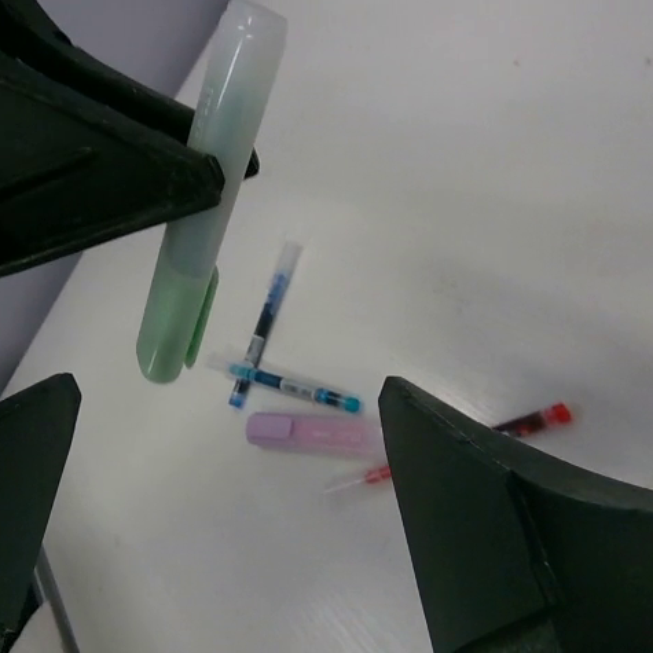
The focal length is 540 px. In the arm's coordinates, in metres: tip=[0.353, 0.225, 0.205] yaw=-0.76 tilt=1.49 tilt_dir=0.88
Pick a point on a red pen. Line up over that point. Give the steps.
Red pen: at (518, 424)
Spot straight below the gripper: (492, 516)
Gap right in the picture ≈ 0.026 m
Gap up in the picture ≈ 0.040 m
Picture right, in the arm's axes = (cos(yaw), sin(yaw)) = (cos(-0.76), sin(-0.76)) = (0.725, -0.689)
Picture up, in the arm's axes = (-sin(yaw), cos(yaw)) = (0.689, 0.725)
Move = gap right · picture right + gap up · picture up = 0.026 · (0.725, -0.689) + 0.040 · (0.689, 0.725) = (0.046, 0.011) m
New position = tip + move = (0.353, 0.225) + (0.046, 0.011) = (0.399, 0.236) m
Distance to move = √(0.046² + 0.011²) = 0.047 m
Lined up to begin with (within 0.02 m)? 0.047 ≥ 0.02, so no
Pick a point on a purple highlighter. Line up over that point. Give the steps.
Purple highlighter: at (311, 433)
Spot straight below the gripper: (492, 516)
Gap right in the picture ≈ -0.100 m
Gap up in the picture ≈ 0.069 m
Picture right, in the arm's axes = (cos(yaw), sin(yaw)) = (cos(-0.76), sin(-0.76)) = (0.725, -0.689)
Picture up, in the arm's axes = (-sin(yaw), cos(yaw)) = (0.689, 0.725)
Move = gap right · picture right + gap up · picture up = -0.100 · (0.725, -0.689) + 0.069 · (0.689, 0.725) = (-0.025, 0.119) m
New position = tip + move = (0.353, 0.225) + (-0.025, 0.119) = (0.328, 0.344) m
Distance to move = √((-0.025)² + 0.119²) = 0.122 m
Lined up to begin with (within 0.02 m)? 0.122 ≥ 0.02, so no
